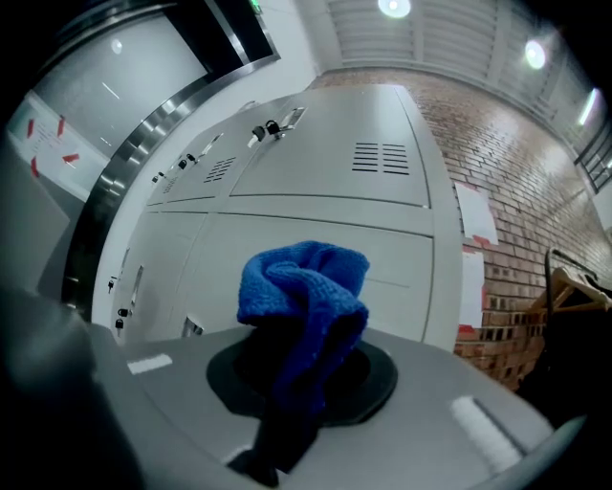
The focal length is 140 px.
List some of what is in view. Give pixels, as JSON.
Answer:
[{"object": "blue cloth", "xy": [304, 293]}]

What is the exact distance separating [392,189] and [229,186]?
0.23m

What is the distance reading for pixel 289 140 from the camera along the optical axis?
0.703ft

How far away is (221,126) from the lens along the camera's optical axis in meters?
0.41

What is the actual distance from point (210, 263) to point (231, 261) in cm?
3.7

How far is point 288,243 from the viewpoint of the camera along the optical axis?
5.48 inches

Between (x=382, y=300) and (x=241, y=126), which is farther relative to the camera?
(x=241, y=126)

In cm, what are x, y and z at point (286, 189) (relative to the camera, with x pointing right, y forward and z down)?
(-2.5, 16.8, -6.6)

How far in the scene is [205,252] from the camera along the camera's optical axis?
0.17 metres

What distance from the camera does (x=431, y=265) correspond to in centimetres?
9.6

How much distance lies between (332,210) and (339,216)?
11 mm

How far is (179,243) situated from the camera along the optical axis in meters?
0.20

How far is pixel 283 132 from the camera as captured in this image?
23.3cm

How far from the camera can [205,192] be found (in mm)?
231

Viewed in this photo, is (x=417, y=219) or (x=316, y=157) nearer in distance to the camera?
(x=417, y=219)

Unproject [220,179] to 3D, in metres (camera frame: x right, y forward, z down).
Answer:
(-0.161, 0.231, -0.120)

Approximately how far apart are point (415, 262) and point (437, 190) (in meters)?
0.09

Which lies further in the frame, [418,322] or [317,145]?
[317,145]
